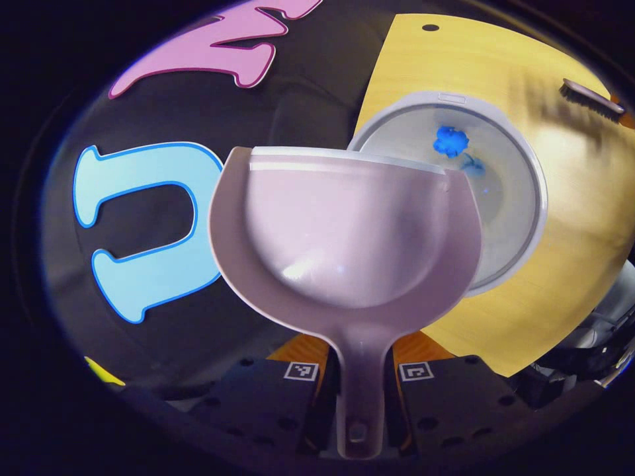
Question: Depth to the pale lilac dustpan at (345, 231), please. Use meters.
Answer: 0.144 meters

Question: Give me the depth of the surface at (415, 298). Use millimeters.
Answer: 121 millimeters

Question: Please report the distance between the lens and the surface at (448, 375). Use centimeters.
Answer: 5.1 centimeters

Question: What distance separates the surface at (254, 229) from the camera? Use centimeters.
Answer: 14.6 centimeters

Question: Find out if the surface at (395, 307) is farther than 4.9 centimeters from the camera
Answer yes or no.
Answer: yes

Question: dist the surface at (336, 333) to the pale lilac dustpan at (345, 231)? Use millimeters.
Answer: 76 millimeters

